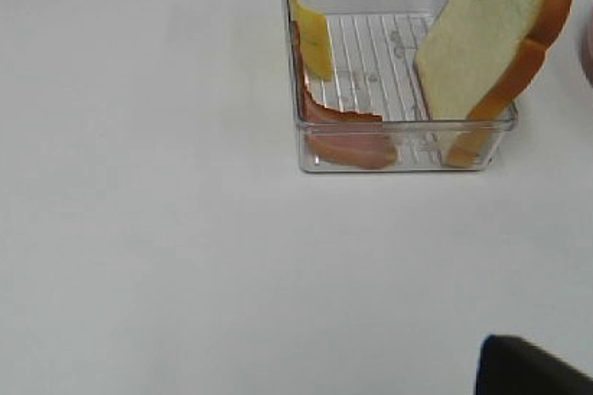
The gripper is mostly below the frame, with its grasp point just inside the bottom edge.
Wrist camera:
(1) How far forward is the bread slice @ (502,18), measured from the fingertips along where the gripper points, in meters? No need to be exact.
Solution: 0.33m
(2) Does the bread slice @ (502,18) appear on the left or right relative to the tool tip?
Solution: Right
